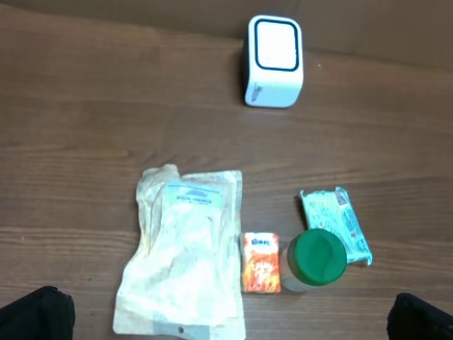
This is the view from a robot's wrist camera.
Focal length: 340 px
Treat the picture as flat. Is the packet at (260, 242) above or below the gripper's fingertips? above
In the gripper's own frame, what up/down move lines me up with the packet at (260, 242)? down: 7.3 inches
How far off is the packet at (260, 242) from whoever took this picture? roughly 17.4 inches
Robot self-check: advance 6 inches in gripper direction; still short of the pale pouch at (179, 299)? yes
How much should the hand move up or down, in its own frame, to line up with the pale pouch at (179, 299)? down: 8.9 inches
